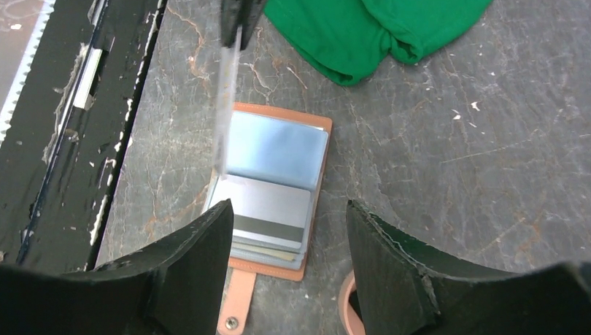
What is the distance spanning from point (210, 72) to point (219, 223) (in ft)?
0.838

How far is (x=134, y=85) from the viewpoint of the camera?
32.9cm

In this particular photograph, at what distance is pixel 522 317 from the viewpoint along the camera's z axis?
0.041m

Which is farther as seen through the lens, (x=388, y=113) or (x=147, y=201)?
(x=388, y=113)

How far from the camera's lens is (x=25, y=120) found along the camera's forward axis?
312 millimetres

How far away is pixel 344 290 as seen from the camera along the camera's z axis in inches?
10.04

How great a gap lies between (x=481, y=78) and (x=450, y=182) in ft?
0.415

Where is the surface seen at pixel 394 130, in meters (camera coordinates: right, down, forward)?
(0.101, -0.038, 0.324)

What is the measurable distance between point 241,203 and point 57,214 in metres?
0.176

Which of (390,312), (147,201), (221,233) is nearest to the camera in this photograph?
(390,312)

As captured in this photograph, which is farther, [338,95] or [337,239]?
[338,95]

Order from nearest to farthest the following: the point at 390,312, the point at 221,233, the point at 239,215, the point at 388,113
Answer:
the point at 390,312 → the point at 221,233 → the point at 239,215 → the point at 388,113

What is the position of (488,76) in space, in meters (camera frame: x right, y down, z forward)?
(0.210, -0.098, 0.344)

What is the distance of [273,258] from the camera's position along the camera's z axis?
10.61 inches

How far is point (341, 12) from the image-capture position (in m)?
0.357

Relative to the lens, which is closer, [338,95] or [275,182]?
[275,182]

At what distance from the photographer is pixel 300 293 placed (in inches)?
11.00

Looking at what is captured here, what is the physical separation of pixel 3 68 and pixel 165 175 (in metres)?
0.212

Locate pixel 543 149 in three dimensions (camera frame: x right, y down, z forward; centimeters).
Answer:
(25.5, -1.8, 32.3)

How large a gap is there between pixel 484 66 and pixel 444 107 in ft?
0.233

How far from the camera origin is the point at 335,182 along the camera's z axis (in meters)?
0.307

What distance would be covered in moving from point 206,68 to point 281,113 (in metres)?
0.099

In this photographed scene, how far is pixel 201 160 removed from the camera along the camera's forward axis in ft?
1.016
